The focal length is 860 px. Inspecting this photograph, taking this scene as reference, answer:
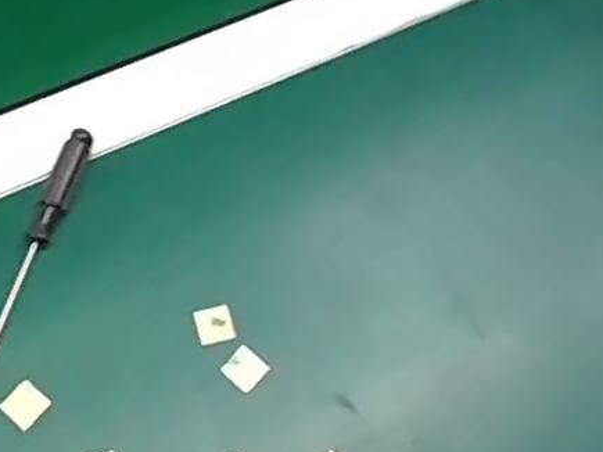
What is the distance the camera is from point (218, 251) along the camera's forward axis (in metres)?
0.40

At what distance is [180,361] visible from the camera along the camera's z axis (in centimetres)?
37.7

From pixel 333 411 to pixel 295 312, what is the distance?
0.04 meters

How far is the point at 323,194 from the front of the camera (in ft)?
1.41

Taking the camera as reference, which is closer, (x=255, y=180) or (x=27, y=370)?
(x=27, y=370)

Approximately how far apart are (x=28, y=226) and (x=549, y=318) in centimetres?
25.2

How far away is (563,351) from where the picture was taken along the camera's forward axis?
43.8 cm

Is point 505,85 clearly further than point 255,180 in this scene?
Yes

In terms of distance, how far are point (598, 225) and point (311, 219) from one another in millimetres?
151

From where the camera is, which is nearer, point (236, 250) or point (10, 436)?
point (10, 436)

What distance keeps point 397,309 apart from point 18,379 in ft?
0.57

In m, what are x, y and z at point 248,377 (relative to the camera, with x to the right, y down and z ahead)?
(-0.023, 0.065, 0.378)

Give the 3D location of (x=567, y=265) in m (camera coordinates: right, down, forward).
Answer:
(0.130, 0.019, 0.456)

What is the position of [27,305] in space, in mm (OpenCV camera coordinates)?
(-121, 36, 370)

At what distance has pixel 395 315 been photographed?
16.27 inches

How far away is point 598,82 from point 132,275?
27.5cm

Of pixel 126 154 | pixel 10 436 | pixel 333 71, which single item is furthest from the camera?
pixel 333 71

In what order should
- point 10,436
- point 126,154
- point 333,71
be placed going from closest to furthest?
point 10,436, point 126,154, point 333,71

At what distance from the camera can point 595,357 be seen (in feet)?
1.46

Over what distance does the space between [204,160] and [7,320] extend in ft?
0.39

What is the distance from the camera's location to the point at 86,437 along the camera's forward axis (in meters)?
0.36

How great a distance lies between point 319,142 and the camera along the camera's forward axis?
438 millimetres

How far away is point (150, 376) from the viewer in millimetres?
371
